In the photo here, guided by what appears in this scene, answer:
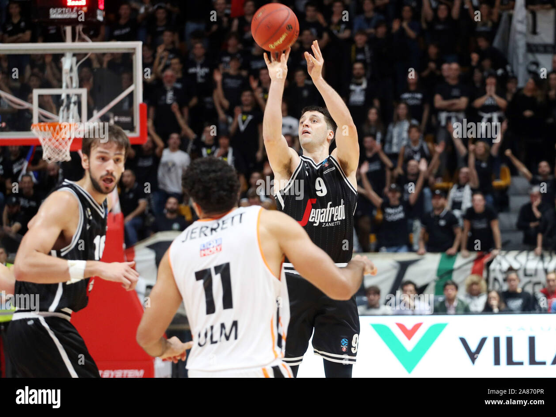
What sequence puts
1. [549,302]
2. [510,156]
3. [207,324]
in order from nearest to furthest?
1. [207,324]
2. [549,302]
3. [510,156]

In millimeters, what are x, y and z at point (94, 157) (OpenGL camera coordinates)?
(-1319, 368, -5390)

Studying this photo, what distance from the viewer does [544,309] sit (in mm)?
9007

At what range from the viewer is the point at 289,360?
220 inches

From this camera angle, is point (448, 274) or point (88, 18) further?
point (448, 274)

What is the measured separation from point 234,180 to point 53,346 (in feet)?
6.09

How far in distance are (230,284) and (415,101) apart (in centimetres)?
843

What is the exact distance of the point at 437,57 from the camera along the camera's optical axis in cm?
1217

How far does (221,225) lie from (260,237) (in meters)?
0.24

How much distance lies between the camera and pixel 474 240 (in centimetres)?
1005

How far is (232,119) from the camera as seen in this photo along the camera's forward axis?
11424mm

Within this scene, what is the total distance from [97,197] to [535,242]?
23.0 feet

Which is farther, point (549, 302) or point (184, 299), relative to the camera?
point (549, 302)

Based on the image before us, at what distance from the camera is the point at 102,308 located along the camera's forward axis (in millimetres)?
7450

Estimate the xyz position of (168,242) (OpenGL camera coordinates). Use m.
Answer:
(-1.39, -0.43, -9.46)

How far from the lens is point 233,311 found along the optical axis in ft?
12.4

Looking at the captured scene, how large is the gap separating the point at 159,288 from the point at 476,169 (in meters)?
7.74

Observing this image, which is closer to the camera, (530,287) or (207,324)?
(207,324)

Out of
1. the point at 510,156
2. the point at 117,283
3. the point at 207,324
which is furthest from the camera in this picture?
the point at 510,156

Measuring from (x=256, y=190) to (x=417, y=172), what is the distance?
250 cm

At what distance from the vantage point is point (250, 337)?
12.5 ft

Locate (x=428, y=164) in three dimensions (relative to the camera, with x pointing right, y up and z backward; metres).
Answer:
(2.20, 0.65, -10.96)

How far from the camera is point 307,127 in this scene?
19.8 ft
